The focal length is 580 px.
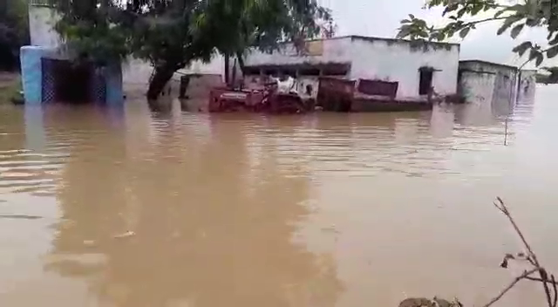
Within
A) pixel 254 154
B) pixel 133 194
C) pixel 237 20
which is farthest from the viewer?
pixel 237 20

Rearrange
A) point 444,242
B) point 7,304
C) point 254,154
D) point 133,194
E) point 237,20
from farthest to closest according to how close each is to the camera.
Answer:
point 237,20 → point 254,154 → point 133,194 → point 444,242 → point 7,304

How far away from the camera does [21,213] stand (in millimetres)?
4723

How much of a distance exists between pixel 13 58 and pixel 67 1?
8327 millimetres

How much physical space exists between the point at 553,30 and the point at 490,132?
35.2 ft

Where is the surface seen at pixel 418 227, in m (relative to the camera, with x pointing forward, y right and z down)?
(4.54, 1.10, 0.58)

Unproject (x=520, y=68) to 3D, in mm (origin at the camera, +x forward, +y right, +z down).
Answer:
(2133, 893, -315)

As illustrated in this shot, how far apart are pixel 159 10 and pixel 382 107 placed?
7.42 meters

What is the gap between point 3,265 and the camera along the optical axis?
356 cm

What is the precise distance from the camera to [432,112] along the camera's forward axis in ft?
61.4

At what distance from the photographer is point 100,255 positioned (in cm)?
375

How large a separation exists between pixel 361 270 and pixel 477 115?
15.5 meters

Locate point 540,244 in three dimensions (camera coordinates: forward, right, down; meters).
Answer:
(4.16, 1.89, 0.66)

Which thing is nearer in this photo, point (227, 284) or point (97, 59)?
point (227, 284)

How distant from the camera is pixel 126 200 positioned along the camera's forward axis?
17.2 ft

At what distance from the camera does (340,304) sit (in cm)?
308

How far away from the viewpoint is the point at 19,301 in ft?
10.1

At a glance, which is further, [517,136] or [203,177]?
[517,136]

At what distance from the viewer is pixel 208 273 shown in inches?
137

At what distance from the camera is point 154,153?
8.14 metres

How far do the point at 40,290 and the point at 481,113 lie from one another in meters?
17.8

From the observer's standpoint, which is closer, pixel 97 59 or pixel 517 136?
pixel 517 136

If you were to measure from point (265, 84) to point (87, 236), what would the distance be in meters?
17.0
